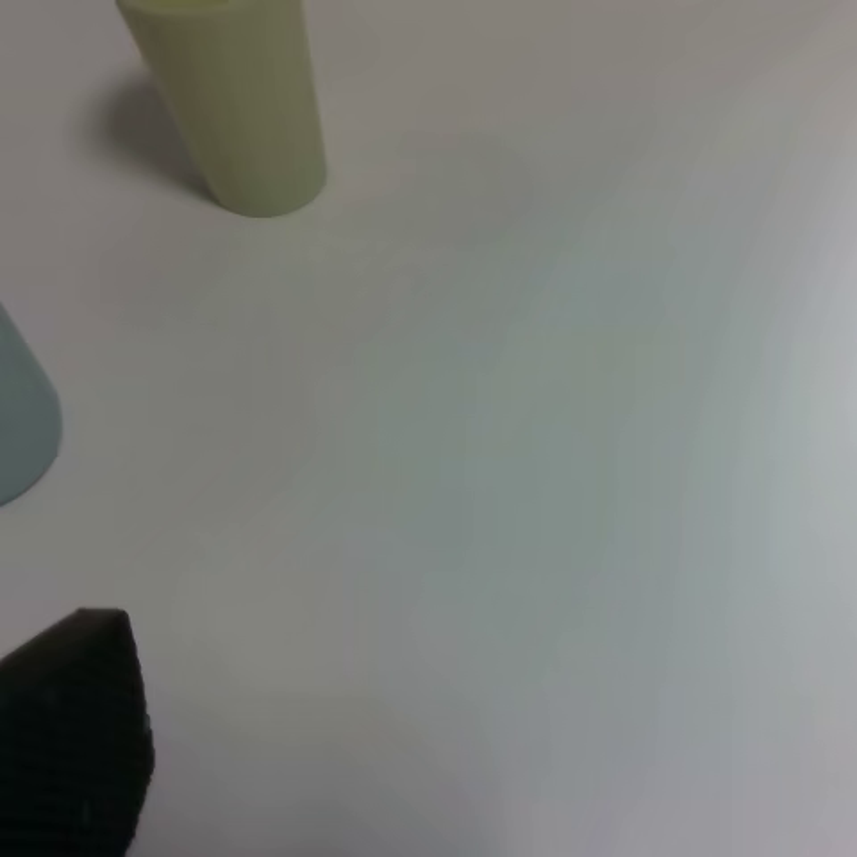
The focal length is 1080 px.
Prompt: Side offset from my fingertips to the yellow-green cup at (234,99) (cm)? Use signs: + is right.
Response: -12.3

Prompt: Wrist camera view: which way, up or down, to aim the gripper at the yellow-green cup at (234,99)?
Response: up

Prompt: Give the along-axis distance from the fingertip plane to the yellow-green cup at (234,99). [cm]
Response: 34.3

